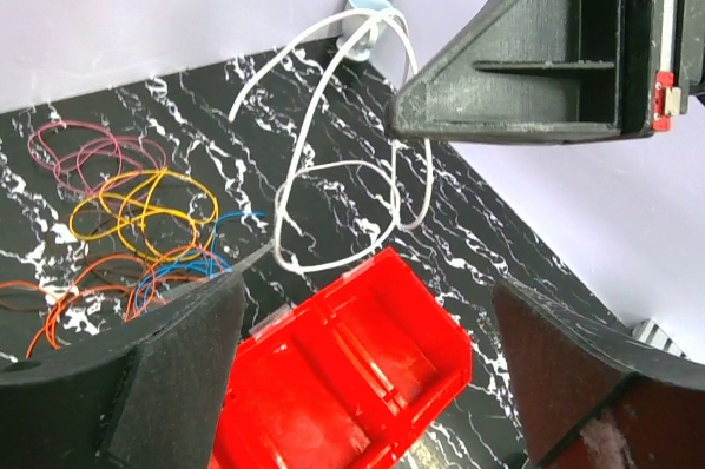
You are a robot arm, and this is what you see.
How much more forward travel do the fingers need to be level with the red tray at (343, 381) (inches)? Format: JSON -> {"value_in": 4.2}
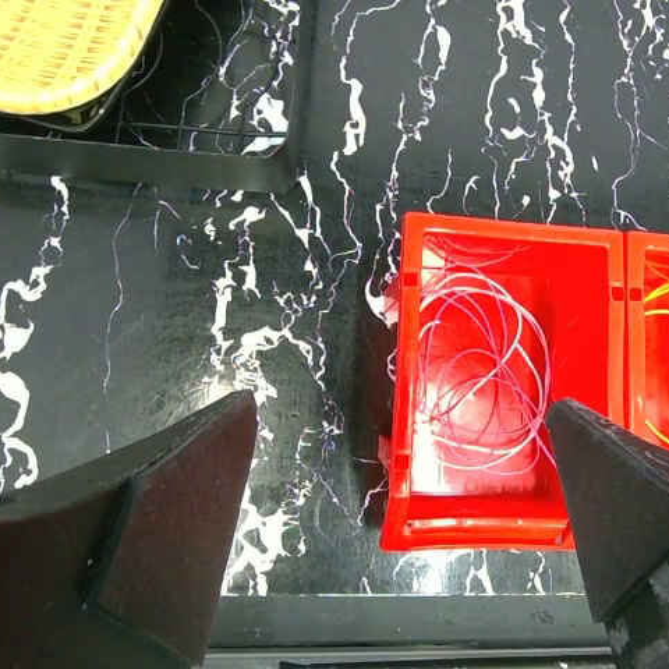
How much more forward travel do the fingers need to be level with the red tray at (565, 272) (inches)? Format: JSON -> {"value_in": 6.5}
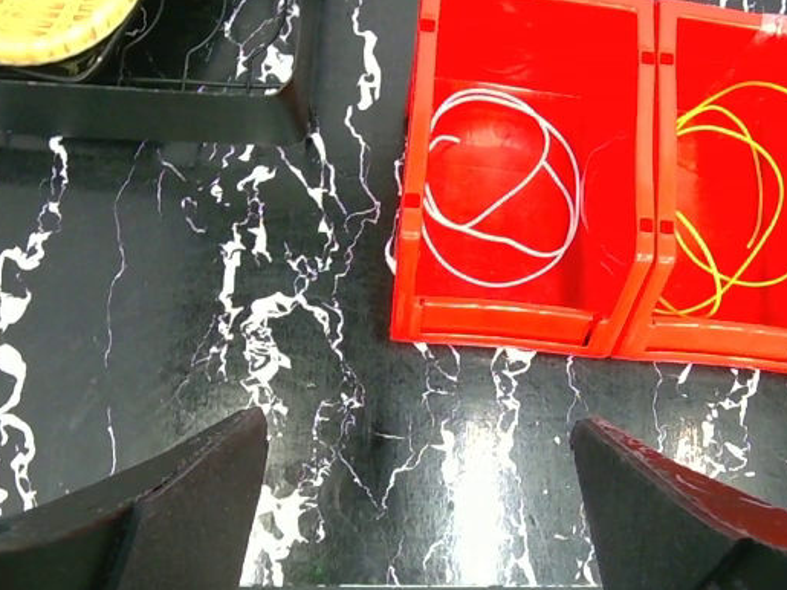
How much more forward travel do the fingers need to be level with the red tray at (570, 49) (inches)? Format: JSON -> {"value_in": 10.0}
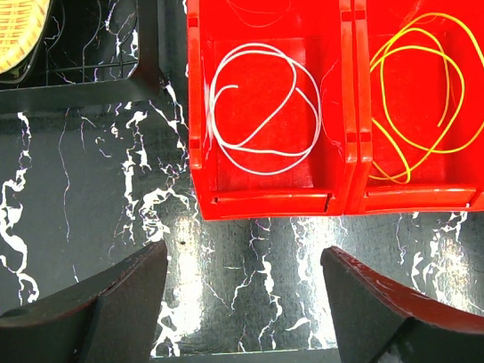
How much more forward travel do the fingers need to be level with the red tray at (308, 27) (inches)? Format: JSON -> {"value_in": 9.3}
